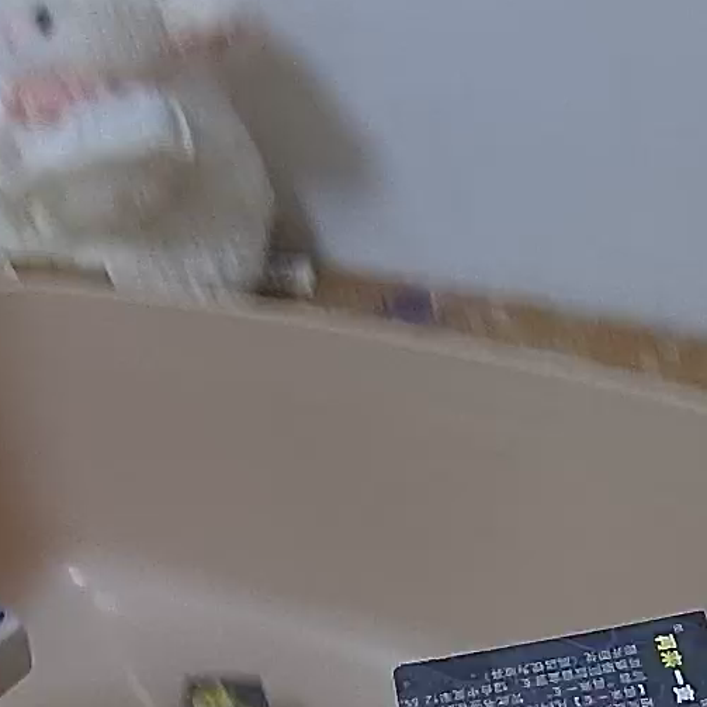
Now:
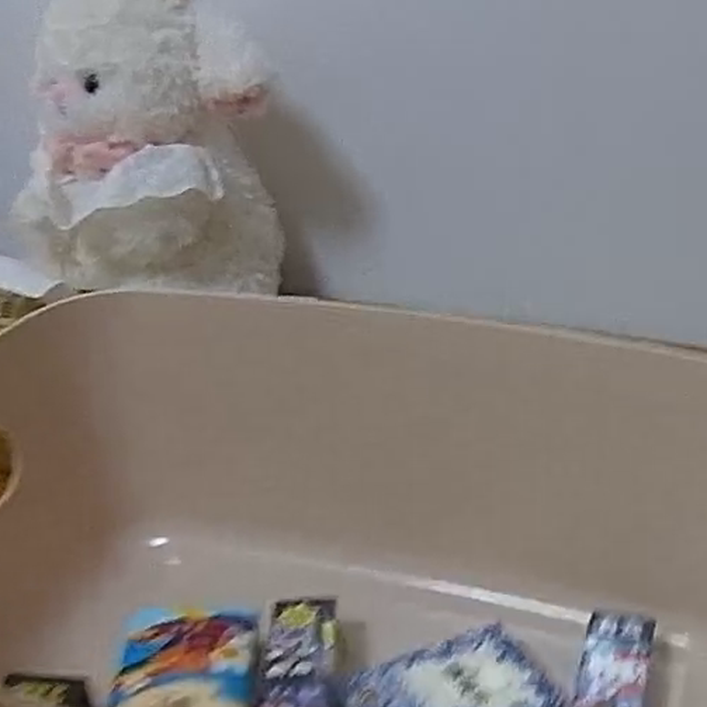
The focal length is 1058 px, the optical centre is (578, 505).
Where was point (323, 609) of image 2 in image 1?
[245, 694]
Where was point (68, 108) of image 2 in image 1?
[20, 50]
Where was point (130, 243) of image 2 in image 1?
[82, 206]
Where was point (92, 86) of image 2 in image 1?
[45, 25]
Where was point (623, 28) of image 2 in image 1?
out of view
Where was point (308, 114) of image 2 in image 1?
[306, 54]
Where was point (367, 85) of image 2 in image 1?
[373, 21]
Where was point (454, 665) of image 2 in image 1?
out of view
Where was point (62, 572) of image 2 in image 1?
out of view
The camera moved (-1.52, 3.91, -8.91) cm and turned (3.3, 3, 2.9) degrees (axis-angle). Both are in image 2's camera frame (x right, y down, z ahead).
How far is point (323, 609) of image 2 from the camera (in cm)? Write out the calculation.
In image 1: (245, 694)
Lens distortion: too large to triangulate
Depth ≈ 37.3 cm
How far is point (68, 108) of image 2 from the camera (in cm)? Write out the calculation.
In image 1: (20, 50)
Lens distortion: too large to triangulate
Depth ≈ 49.2 cm
